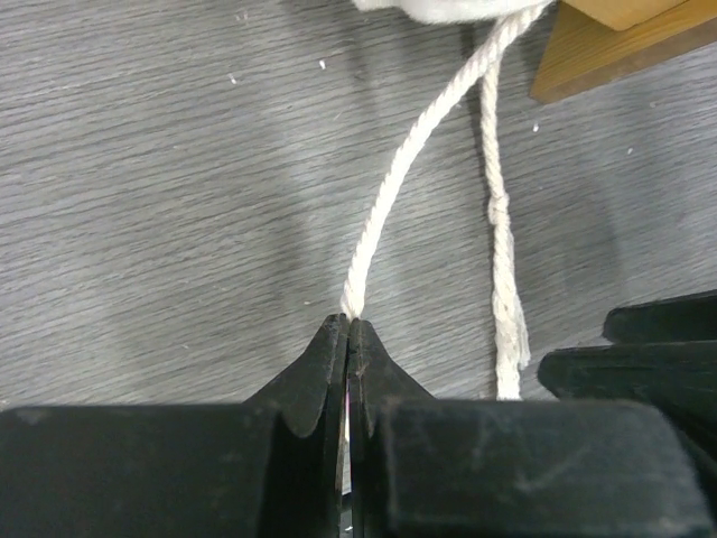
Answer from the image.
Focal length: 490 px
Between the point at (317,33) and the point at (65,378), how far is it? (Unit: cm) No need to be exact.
16 centimeters or so.
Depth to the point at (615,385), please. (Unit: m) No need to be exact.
Roughly 0.15 meters from the viewpoint.
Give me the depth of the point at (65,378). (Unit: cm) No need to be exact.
Maybe 18 centimeters.
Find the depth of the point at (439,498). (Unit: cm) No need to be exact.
I'd say 3 centimeters.
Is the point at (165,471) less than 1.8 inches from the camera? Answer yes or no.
yes
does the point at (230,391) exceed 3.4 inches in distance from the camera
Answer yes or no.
yes
